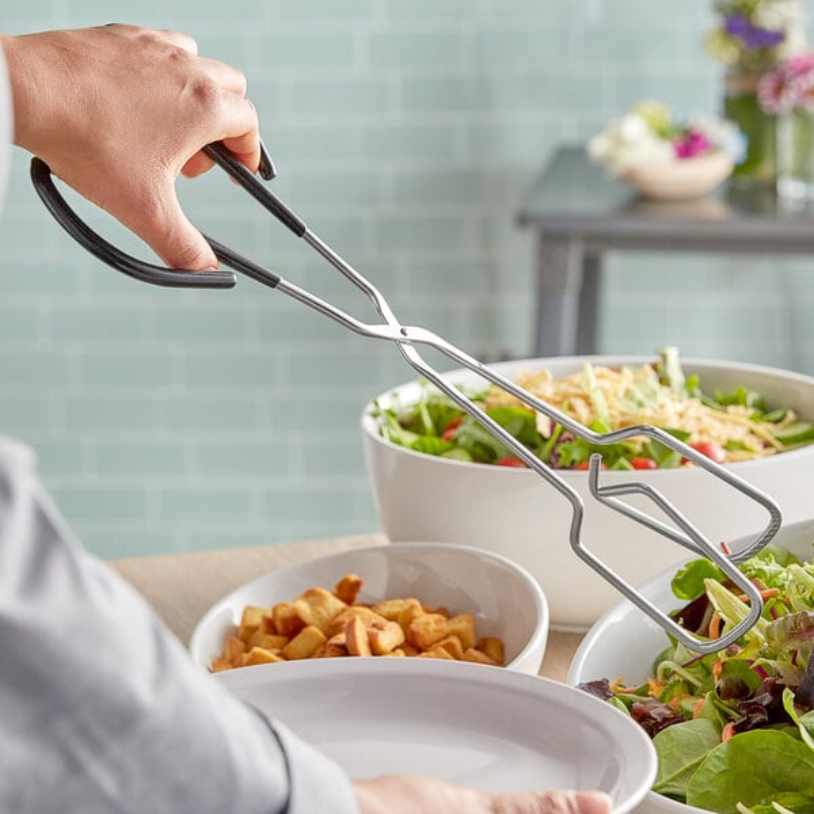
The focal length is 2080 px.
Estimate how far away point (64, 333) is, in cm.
249.6
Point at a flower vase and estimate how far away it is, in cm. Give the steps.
Location: (750, 128)
Endpoints: (737, 71), (763, 182)
Apparent size = √((763 − 737)² + (182 − 71)²) = 114 px
Physical size ≈ 11.7 cm
Depth = focal length × physical size / apparent size = 2080 × 11.7 / 114 = 213.5 cm
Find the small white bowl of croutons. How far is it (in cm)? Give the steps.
Location: (380, 611)
Endpoints: (196, 627), (546, 600)
Apparent size = √((546 − 196)² + (627 − 600)²) = 351 px
Physical size ≈ 17.2 cm
Depth = focal length × physical size / apparent size = 2080 × 17.2 / 351 = 101.9 cm
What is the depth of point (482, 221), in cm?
244.8
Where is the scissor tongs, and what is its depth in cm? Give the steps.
Location: (449, 388)
Endpoints: (31, 160), (759, 594)
Apparent size = √((759 − 31)² + (594 − 160)²) = 848 px
Physical size ≈ 34.6 cm
Depth = focal length × physical size / apparent size = 2080 × 34.6 / 848 = 84.9 cm
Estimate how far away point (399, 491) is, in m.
1.10
